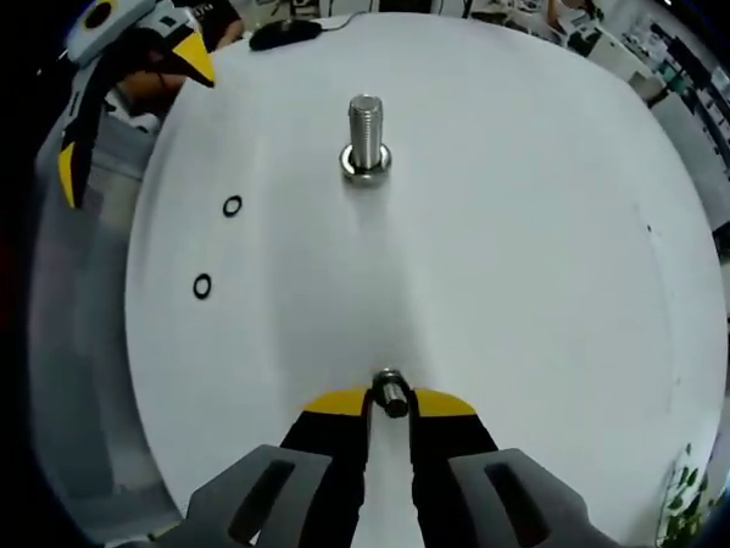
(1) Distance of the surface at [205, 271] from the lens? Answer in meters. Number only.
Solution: 0.166
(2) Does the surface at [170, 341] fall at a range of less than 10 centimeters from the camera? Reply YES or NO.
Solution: NO
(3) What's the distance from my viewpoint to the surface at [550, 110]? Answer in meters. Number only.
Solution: 0.207
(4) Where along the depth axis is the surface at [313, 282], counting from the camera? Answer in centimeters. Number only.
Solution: 16.1
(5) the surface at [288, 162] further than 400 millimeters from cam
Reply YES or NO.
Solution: NO
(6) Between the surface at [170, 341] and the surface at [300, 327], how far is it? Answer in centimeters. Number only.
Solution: 11.3
